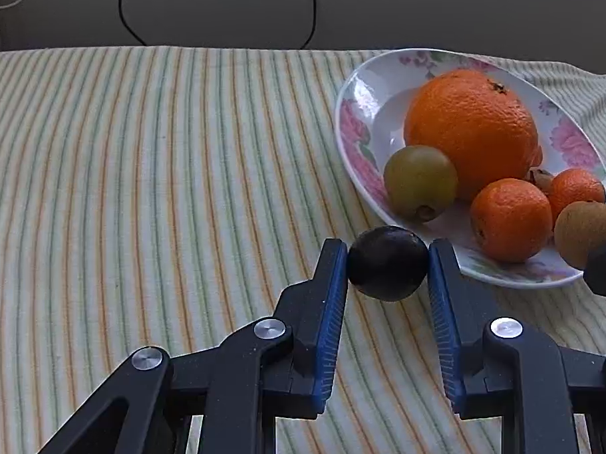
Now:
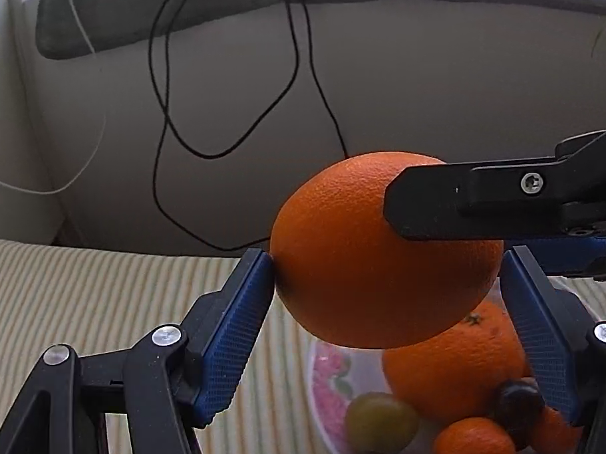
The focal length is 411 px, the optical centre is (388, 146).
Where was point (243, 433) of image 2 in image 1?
[255, 215]
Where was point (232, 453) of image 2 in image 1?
[245, 238]
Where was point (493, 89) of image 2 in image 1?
out of view
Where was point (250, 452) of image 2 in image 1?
[266, 235]
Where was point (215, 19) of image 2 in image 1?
out of view
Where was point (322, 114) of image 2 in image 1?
out of view
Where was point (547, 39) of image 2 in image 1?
out of view
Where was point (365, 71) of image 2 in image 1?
out of view
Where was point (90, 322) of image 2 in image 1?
[61, 116]
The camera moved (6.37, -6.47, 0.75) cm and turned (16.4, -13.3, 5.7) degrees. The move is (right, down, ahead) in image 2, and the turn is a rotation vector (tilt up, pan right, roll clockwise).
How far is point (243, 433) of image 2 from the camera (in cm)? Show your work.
Same point in image 1: (255, 215)
Lens distortion: too large to triangulate
Depth by eye ~ 17.1 cm
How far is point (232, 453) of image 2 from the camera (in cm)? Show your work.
Same point in image 1: (245, 238)
Lens distortion: too large to triangulate
Depth by eye ~ 16.0 cm
